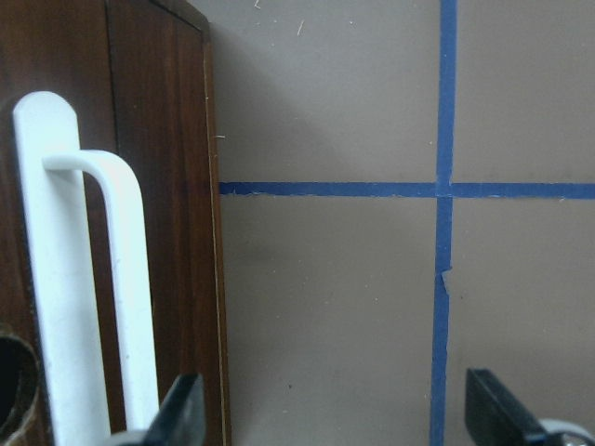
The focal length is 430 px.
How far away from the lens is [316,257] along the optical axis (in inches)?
12.22

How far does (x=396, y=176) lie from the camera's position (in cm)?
28.9

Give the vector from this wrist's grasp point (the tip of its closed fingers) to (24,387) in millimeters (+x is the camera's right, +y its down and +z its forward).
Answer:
(-116, 3, 1)

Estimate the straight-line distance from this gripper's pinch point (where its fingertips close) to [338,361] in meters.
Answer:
0.165

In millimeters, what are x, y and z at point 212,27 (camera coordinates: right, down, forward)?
(-64, -136, 303)

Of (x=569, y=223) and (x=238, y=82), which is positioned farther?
(x=238, y=82)

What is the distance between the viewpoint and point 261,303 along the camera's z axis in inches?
12.82

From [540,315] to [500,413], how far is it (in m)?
0.190

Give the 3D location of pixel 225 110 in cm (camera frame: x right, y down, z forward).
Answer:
(-5.6, -8.0, 31.0)

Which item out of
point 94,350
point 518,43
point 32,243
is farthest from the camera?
point 518,43

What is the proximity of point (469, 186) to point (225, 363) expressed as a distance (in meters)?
0.222

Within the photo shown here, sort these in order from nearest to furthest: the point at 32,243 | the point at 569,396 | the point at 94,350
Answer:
1. the point at 32,243
2. the point at 94,350
3. the point at 569,396

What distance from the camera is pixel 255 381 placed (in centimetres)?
33.6

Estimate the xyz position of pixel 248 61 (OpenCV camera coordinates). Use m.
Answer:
(-0.038, -0.111, 0.301)

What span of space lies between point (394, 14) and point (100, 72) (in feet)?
0.600

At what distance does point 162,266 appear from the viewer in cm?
24.6

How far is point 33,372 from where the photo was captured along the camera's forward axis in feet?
0.526

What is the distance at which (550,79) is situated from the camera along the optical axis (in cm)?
25.9

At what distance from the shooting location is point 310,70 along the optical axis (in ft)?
0.959

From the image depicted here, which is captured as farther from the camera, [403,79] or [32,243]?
[403,79]

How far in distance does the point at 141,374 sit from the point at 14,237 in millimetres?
69

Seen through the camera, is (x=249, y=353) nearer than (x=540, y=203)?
No

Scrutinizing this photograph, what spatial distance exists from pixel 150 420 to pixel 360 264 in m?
0.173

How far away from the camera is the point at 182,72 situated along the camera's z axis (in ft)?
0.871

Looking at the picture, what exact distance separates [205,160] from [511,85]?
8.00 inches

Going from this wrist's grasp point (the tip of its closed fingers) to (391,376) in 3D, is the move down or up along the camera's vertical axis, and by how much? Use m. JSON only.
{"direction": "down", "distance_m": 0.053}

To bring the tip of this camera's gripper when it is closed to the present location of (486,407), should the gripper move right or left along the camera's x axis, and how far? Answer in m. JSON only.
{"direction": "right", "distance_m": 0.044}
